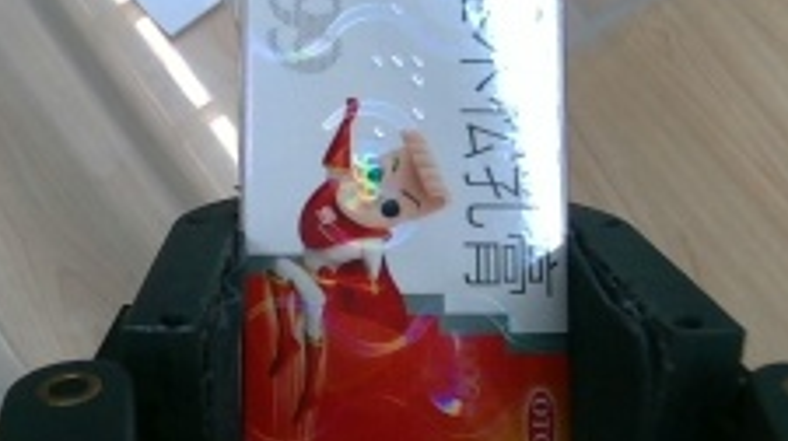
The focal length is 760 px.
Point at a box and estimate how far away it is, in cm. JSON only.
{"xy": [404, 162], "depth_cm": 9.4}
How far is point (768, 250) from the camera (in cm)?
33.6
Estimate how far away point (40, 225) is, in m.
0.299
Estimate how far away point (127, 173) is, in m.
0.309
